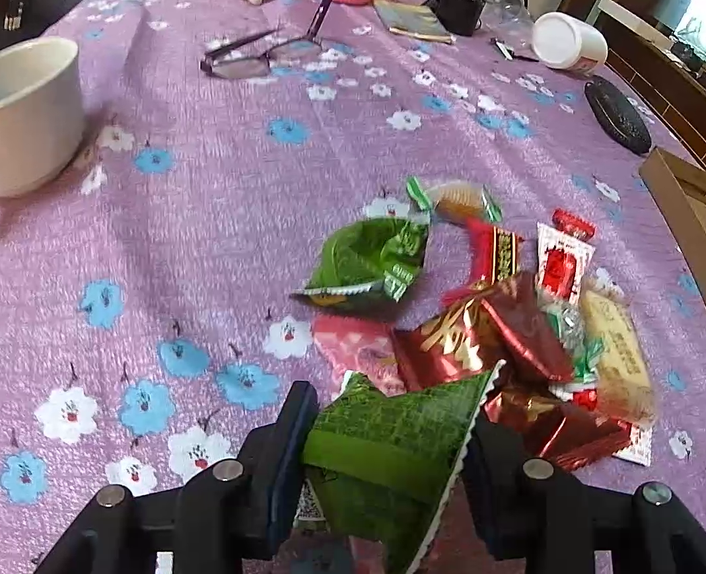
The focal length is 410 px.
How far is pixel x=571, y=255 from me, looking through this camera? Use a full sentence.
Seen from the camera, pixel x=571, y=255 lies at a depth of 19.9 cm.
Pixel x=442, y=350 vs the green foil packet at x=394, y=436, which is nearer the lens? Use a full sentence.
Of pixel x=442, y=350 and the green foil packet at x=394, y=436, the lower depth value goes to the green foil packet at x=394, y=436.
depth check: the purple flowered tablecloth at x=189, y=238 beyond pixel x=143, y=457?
yes
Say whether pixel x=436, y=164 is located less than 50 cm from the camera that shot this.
yes
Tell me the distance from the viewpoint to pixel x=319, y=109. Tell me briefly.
Pixel x=319, y=109 sits 26.1 cm from the camera.
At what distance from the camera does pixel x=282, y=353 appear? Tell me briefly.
Pixel x=282, y=353 is at a depth of 15.8 cm.
